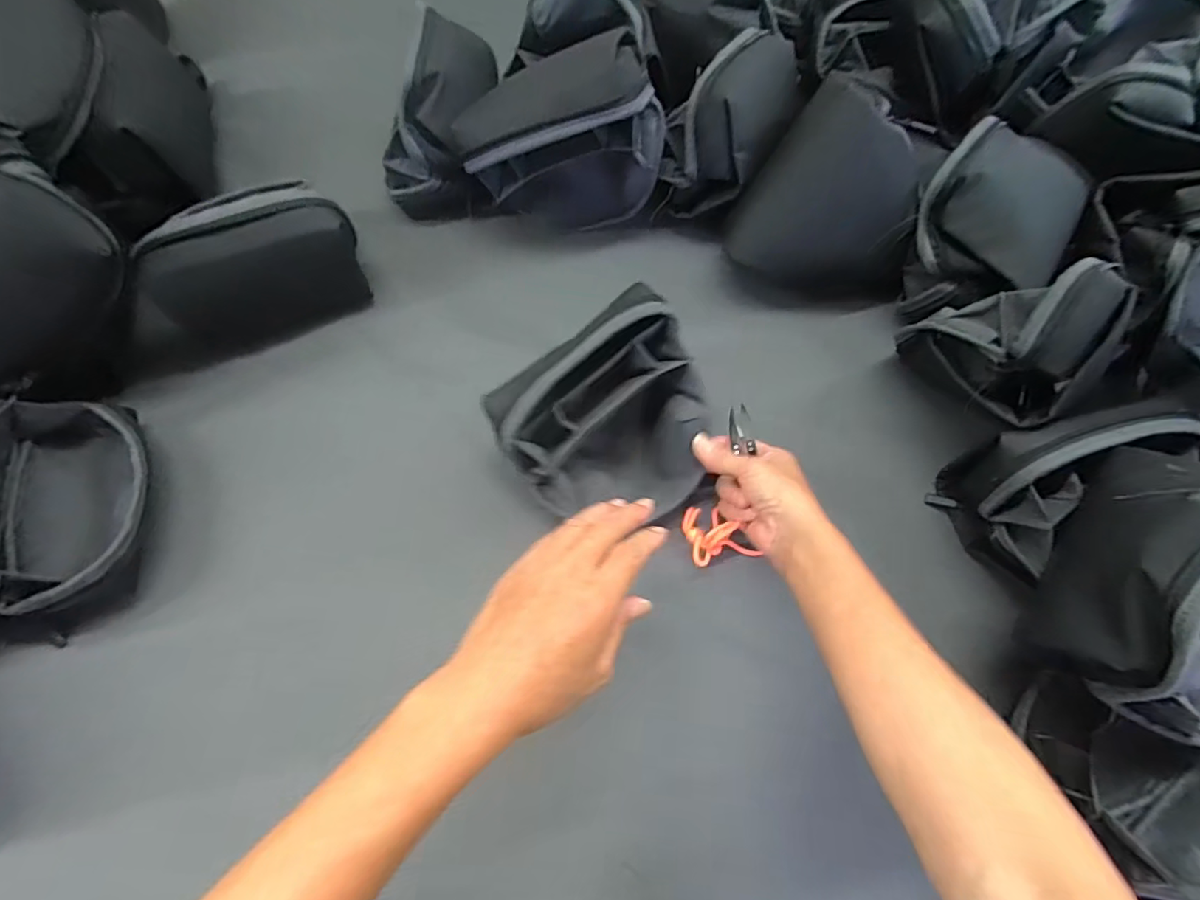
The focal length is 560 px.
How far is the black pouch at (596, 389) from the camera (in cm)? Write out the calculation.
Edges: (499, 450), (676, 317)
Physical span: about 17.0 cm
Span in pixels = sqrt((676 - 499)^2 + (450 - 317)^2) = 221 px
Distance = focal length * physical span / span in pixels = 560 * 17.0 / 221 = 43.1 cm
